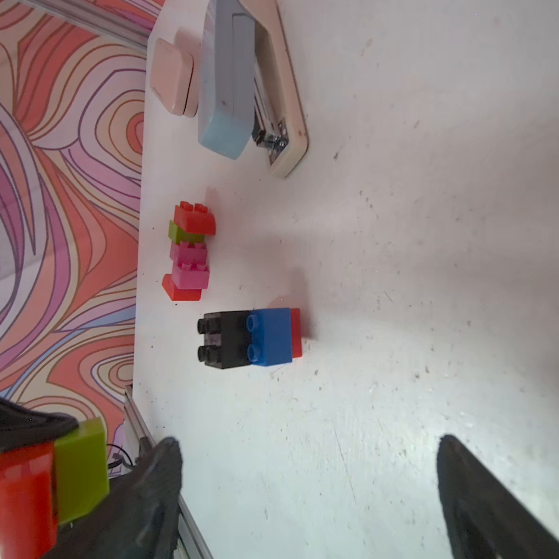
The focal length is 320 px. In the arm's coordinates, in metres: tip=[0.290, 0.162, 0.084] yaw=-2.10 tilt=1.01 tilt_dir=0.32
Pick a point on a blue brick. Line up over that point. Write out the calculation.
Blue brick: pixel (270, 321)
Going straight down, the gripper lands at: (445, 409)
Error right in the picture ≈ -0.091 m
Error up in the picture ≈ 0.035 m
Picture right, in the arm's axes = (cos(yaw), sin(yaw)) = (cos(-2.10), sin(-2.10)) = (-0.505, -0.863)
Picture up, in the arm's axes = (-sin(yaw), cos(yaw)) = (0.863, -0.505)
Move = error right · picture right + error up · picture up = -0.091 · (-0.505, -0.863) + 0.035 · (0.863, -0.505) = (0.076, 0.061) m
New position = tip + move = (0.290, 0.162) + (0.076, 0.061) = (0.366, 0.223) m
Length of the move = √(0.076² + 0.061²) = 0.097 m
Lined up before the move (within 0.02 m)? 0.097 ≥ 0.02, so no
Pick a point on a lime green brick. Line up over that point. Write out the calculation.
Lime green brick: pixel (81, 465)
Going straight down, the gripper lands at: (445, 409)
Error right in the picture ≈ -0.103 m
Error up in the picture ≈ -0.024 m
Picture right, in the arm's axes = (cos(yaw), sin(yaw)) = (cos(-2.10), sin(-2.10)) = (-0.505, -0.863)
Picture up, in the arm's axes = (-sin(yaw), cos(yaw)) = (0.863, -0.505)
Move = error right · picture right + error up · picture up = -0.103 · (-0.505, -0.863) + (-0.024) · (0.863, -0.505) = (0.031, 0.101) m
New position = tip + move = (0.290, 0.162) + (0.031, 0.101) = (0.321, 0.263) m
Length of the move = √(0.031² + 0.101²) = 0.106 m
Lined up before the move (within 0.02 m)? 0.106 ≥ 0.02, so no
